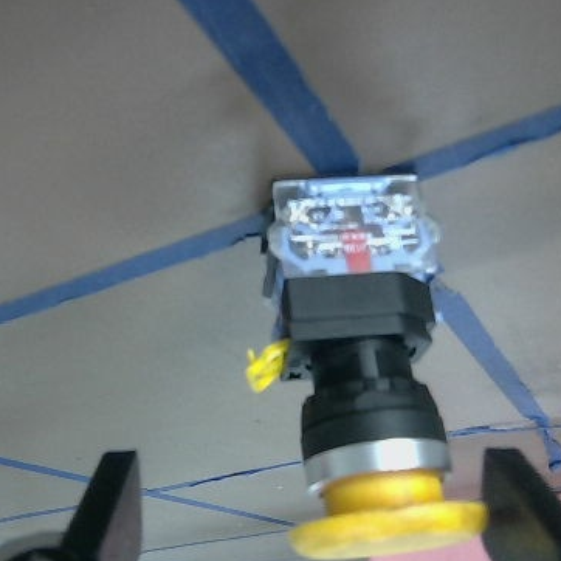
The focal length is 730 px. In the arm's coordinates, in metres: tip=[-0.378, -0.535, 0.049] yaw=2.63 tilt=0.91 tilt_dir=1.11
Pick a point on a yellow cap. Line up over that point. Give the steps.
Yellow cap: at (386, 518)
Going straight down, the gripper lands at: (287, 241)
Offset right in the picture ≈ 0.011 m
Offset up in the picture ≈ 0.030 m, after correcting for the viewing angle (in raw pixels, the point is below the landing spot)
Picture right, in the arm's axes = (cos(yaw), sin(yaw)) = (cos(2.63), sin(2.63)) = (-0.872, 0.490)
Picture up, in the arm's axes = (-sin(yaw), cos(yaw)) = (-0.490, -0.872)
Move = offset right × picture right + offset up × picture up = 0.011 × (-0.872, 0.490) + 0.030 × (-0.490, -0.872) = (-0.024, -0.021) m
Target = tip + move = (-0.378, -0.535) + (-0.024, -0.021) = (-0.402, -0.556) m
Distance to move = √((-0.024)² + (-0.021)²) = 0.032 m
Lined up before moving (within 0.02 m)? 0.032 ≥ 0.02, so no
